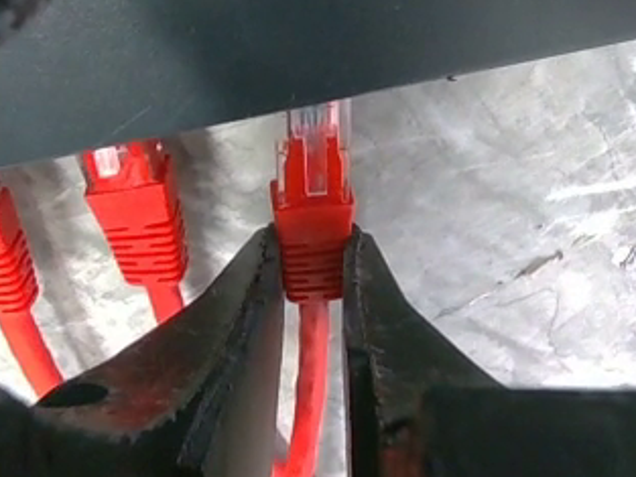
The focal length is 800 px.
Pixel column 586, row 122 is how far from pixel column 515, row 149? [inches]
0.5 inches

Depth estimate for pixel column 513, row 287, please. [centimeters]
16.6 centimeters

